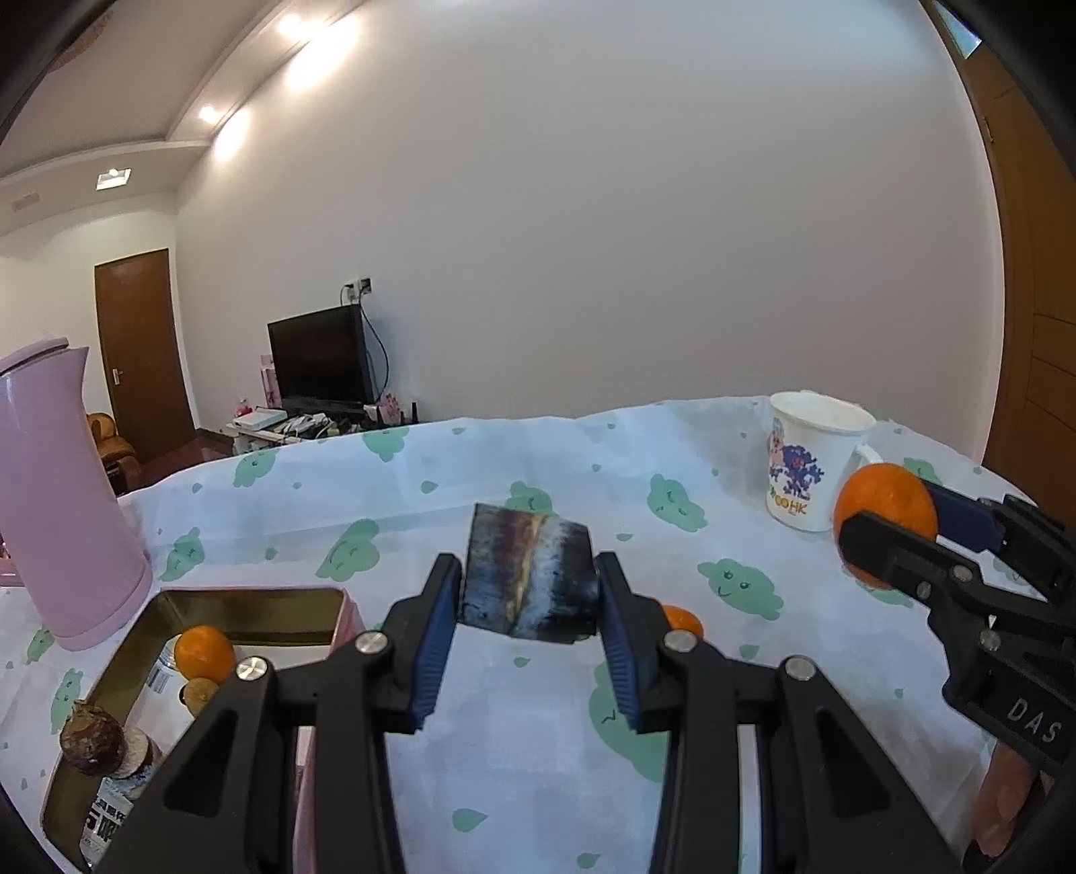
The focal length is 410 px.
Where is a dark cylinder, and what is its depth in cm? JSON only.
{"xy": [528, 582], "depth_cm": 9.9}
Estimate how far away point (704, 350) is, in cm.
112.4
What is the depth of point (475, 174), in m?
1.199
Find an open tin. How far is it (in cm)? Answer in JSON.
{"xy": [249, 609], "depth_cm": 18.7}
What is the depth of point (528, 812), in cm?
11.9
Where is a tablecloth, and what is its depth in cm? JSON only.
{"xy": [471, 484], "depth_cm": 33.8}
